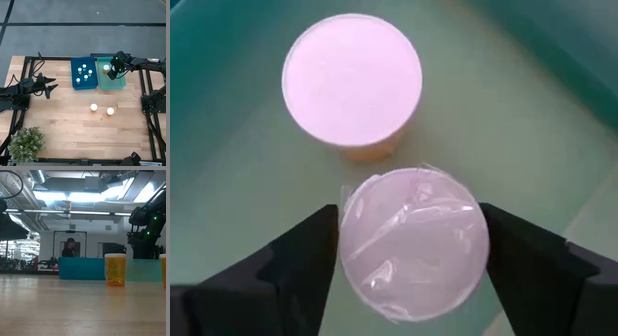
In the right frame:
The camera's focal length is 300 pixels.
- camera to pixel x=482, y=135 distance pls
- about 6.4 inches
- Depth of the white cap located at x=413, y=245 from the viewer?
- about 3.4 inches
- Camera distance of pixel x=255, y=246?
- about 6.0 inches
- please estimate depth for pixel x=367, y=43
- about 3.8 inches
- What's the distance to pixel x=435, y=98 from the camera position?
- about 6.4 inches
